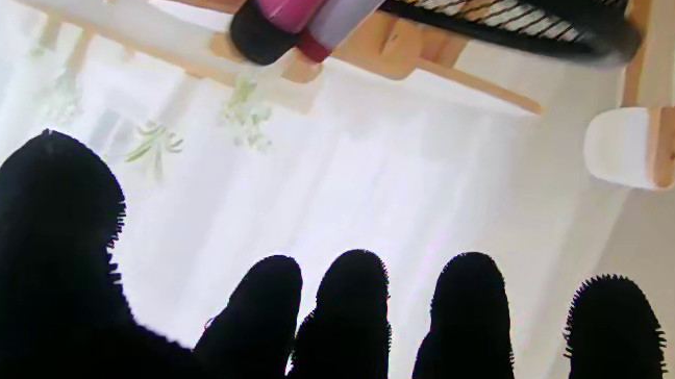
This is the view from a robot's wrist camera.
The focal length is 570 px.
Tell me whether the point at column 329, row 158 is closer to the camera than the point at column 557, row 19.
=> No.
Is the point at column 354, row 147 or the point at column 600, row 53 the nearer one? Tell me briefly.
=> The point at column 600, row 53 is closer.
Looking at this photo, what's the depth of the point at column 386, row 110? Round it. Tell me briefly.
=> It's about 41 centimetres away.
Give me the range from the camera to the point at column 247, row 255. Round it. Tell me briefly.
=> The depth is 45 centimetres.
Tell me if the point at column 552, row 118 is beyond 63 centimetres from the camera.
=> No.
Give the 3D distance separating the point at column 247, row 255 and the point at column 386, row 110. Round it. Tell me briefly.
=> Around 15 centimetres.
how far the point at column 354, row 147 from the point at column 600, row 53
Round it. Tell me briefly.
=> Approximately 31 centimetres.
